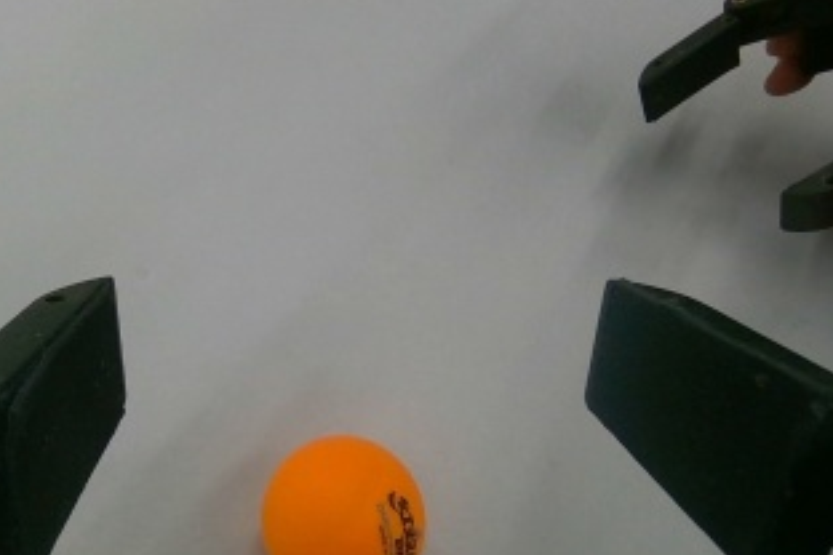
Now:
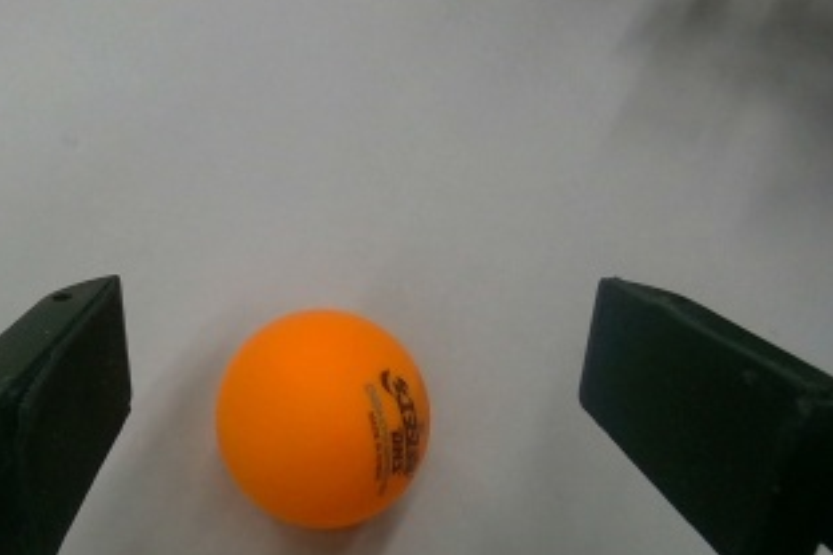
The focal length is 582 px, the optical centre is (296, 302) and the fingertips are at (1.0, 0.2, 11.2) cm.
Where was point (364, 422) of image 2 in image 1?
[374, 531]
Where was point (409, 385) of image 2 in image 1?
[410, 502]
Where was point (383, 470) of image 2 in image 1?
out of view
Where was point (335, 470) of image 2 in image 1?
out of view
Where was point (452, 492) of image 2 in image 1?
out of view
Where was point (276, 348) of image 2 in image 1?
[308, 467]
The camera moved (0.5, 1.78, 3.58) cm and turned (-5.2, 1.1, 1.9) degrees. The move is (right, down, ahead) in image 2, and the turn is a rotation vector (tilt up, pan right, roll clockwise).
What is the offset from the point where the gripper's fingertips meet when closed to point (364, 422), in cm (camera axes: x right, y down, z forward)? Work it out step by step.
Match in image 1: (374, 531)
Lens distortion: small
Corrected for the turn = (374, 531) rotated by (5.2, -1.1, -1.9) degrees = (367, 469)
Disparity in y = 469 − 422 = 47 px
Pixels from centre = 469 − 302 = 167 px
Depth = (focal length × move down − pixels from centre × move ahead) / disparity = (582 × 1.78 − 167 × 3.58) / 47 = (1035.96 − 597.86) / 47 = 438.1 / 47 = 9.3 cm
Right of the camera = (x − centre x) × depth / focal length = (364 − 296) × 9.3 / 582 = 1.1 cm
Down from the camera = (y − centre y) × depth / focal length = (422 − 302) × 9.3 / 582 = 1.9 cm
Offset = (right, down, depth) − fingertips = (1.1, 1.9, 9.3) − (1.0, 0.2, 11.2) = (0.1, 1.7, -1.9) cm
Is that point where the fingertips would close? maybe
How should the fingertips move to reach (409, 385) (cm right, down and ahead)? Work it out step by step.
Match in image 1: (410, 502)
Lens distortion: small
Corrected for the turn = (410, 502) rotated by (5.2, -1.1, -1.9) degrees = (401, 440)
Disparity in y = 440 − 385 = 55 px
Pixels from centre = 440 − 302 = 138 px
Depth = (focal length × move down − pixels from centre × move ahead) / disparity = (582 × 1.78 − 138 × 3.58) / 55 = (1035.96 − 494.04) / 55 = 541.92 / 55 = 9.9 cm
Right of the camera = (x − centre x) × depth / focal length = (409 − 296) × 9.9 / 582 = 1.9 cm
Down from the camera = (y − centre y) × depth / focal length = (385 − 302) × 9.9 / 582 = 1.4 cm
Offset = (right, down, depth) − fingertips = (1.9, 1.4, 9.9) − (1.0, 0.2, 11.2) = (0.9, 1.2, -1.3) cm
Is that point where the fingertips would close? yes
